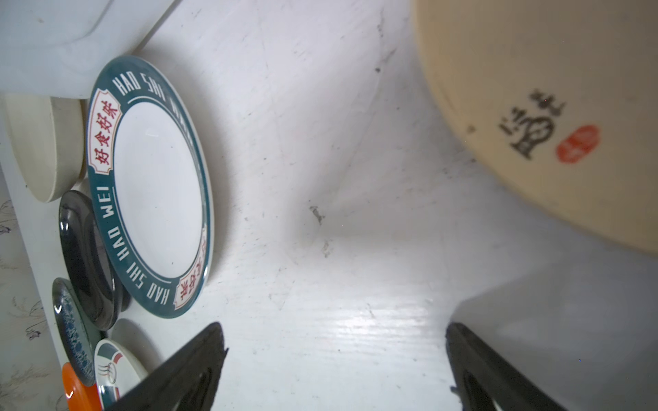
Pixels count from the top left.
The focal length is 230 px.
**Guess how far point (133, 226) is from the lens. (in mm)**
210 mm

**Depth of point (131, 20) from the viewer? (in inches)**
5.5 in

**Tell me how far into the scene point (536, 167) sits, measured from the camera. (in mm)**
68 mm

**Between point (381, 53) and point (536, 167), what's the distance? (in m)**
0.067 m

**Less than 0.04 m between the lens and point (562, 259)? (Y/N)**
N

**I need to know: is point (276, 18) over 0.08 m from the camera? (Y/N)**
Y

